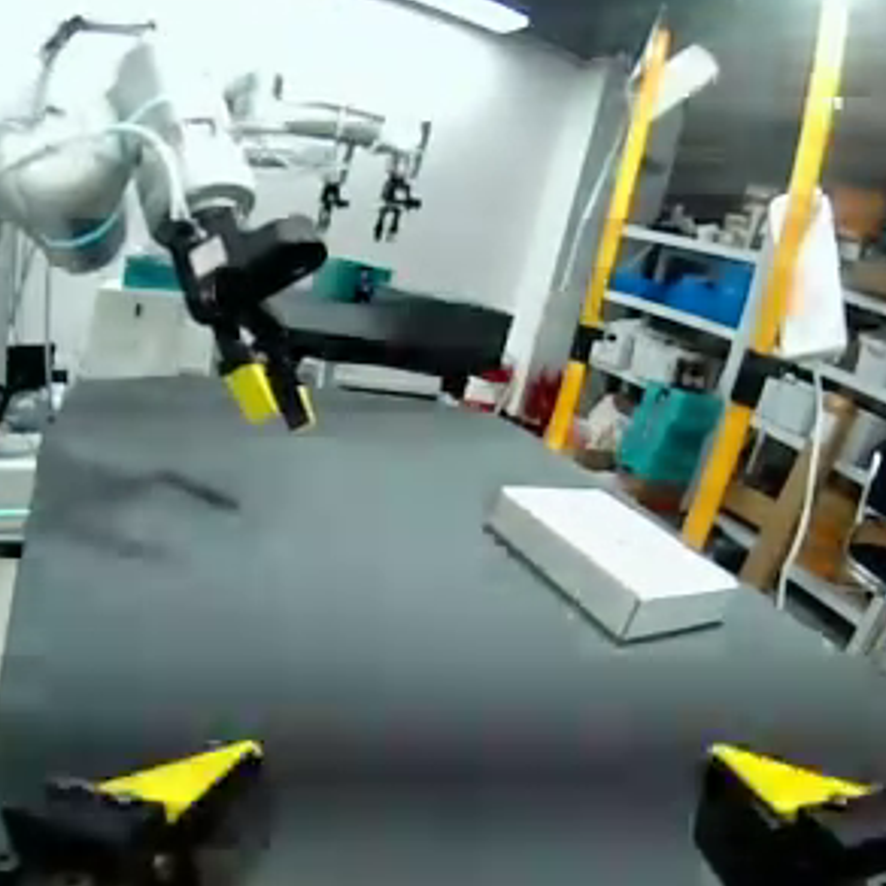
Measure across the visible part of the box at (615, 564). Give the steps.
Actual size: about 22.9 cm
Endpoints: (510, 486), (702, 630)
Size in the image = sqrt((702 - 510)^2 + (630 - 486)^2) = 240 px
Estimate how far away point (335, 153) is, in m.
2.030
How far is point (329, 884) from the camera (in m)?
0.234
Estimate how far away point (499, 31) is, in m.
2.861
